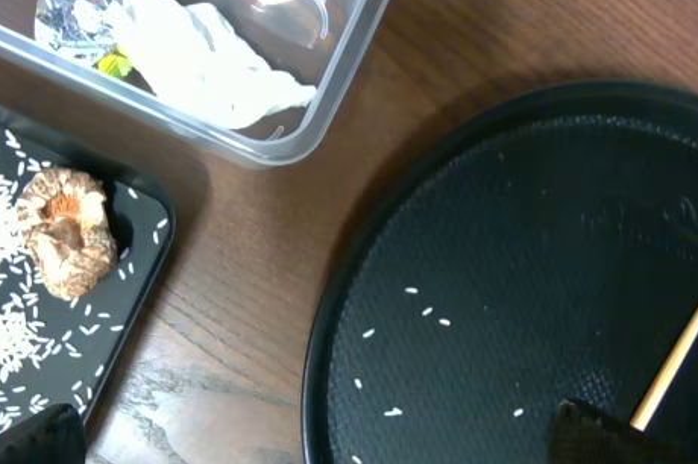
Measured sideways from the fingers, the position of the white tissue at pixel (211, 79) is 2.1 inches left.
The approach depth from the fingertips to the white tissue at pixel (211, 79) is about 7.4 inches.
